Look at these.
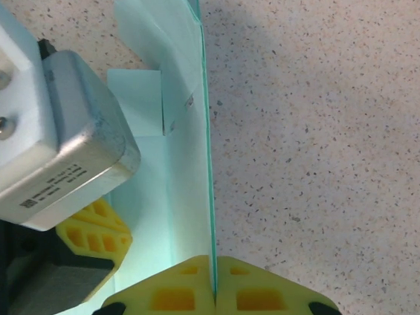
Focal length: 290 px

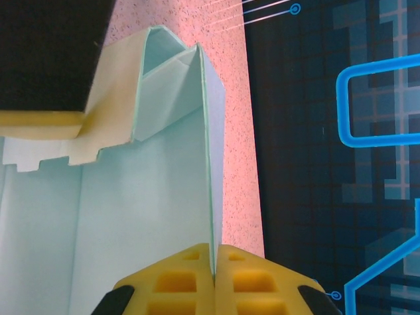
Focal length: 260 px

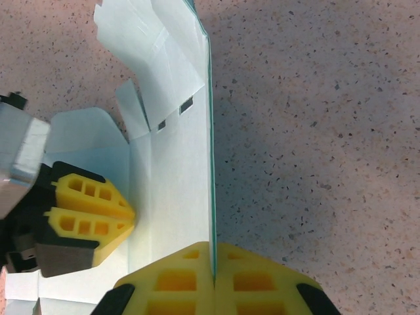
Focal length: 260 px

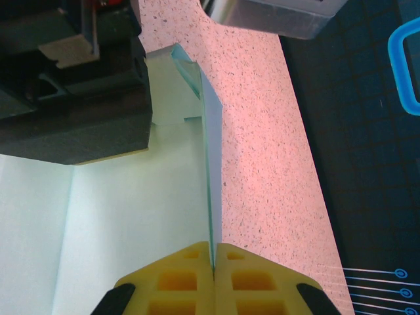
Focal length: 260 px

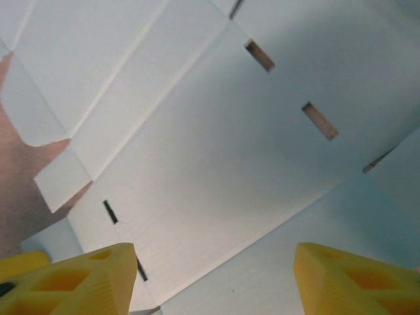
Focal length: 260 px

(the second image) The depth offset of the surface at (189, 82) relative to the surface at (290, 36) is -34 centimetres.
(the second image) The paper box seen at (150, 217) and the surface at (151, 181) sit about 2 centimetres from each other.
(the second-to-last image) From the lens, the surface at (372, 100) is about 40 centimetres away.
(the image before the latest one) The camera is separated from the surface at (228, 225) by 26 centimetres.
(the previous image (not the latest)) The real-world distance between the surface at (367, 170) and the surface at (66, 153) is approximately 47 centimetres.
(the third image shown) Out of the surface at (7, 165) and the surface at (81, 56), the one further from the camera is the surface at (81, 56).
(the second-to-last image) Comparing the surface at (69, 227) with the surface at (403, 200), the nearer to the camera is the surface at (69, 227).
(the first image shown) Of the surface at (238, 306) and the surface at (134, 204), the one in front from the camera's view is the surface at (238, 306).
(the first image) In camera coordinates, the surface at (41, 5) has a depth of 20 centimetres.
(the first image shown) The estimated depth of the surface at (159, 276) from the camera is 8 centimetres.
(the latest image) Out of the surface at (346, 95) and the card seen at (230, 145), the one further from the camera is the card seen at (230, 145).
